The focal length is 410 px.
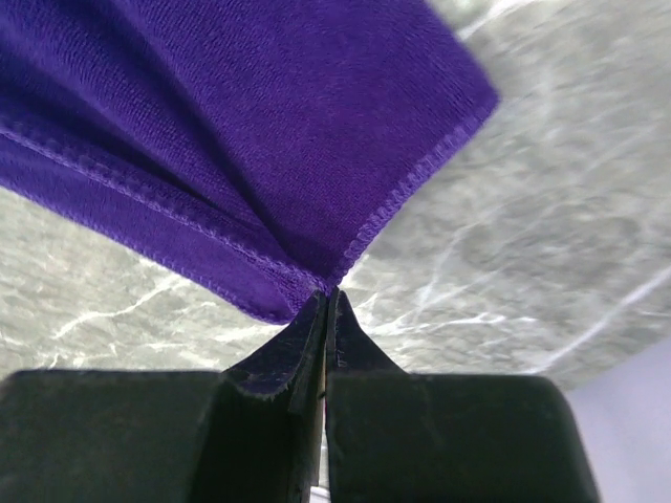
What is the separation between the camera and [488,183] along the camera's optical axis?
0.520 ft

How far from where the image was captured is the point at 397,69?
12.9cm

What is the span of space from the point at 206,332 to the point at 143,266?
0.052 m

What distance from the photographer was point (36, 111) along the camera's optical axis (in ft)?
0.480

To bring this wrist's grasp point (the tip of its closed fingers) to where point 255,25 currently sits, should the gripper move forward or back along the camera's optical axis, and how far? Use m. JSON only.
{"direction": "back", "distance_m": 0.023}

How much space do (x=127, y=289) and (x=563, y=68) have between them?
0.215 meters

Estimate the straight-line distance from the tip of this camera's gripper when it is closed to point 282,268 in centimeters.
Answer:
2.8

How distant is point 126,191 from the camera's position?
154 mm

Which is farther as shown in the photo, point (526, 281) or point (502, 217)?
point (526, 281)

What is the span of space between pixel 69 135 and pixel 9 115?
0.062ft

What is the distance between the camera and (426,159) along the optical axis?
14.2 cm

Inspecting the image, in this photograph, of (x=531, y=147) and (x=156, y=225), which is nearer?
(x=531, y=147)

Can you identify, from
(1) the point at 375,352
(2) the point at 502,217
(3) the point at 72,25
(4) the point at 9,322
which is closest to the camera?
(1) the point at 375,352

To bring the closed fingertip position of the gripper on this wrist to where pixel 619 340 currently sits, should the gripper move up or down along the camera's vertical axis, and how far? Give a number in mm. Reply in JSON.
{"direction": "down", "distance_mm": 28}

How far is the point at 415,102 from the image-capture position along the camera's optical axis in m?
0.134

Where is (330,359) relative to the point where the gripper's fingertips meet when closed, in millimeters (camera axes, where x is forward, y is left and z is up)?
(-64, -3, -4)

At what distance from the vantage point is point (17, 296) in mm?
223

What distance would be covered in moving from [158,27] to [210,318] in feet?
0.466

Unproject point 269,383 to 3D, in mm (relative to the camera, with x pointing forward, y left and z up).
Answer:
(71, 13, -23)

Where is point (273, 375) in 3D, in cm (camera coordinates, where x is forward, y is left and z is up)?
(7.6, 1.3, -2.3)

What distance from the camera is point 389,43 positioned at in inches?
4.94

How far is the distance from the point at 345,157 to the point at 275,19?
49mm

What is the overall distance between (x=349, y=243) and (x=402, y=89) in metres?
0.059

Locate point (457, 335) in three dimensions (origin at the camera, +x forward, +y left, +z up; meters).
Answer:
(0.215, -0.059, -0.045)

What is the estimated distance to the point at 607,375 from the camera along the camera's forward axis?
8.93 inches

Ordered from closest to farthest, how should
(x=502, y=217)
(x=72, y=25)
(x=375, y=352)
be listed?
(x=375, y=352) < (x=72, y=25) < (x=502, y=217)

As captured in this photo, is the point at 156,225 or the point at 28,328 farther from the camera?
the point at 28,328
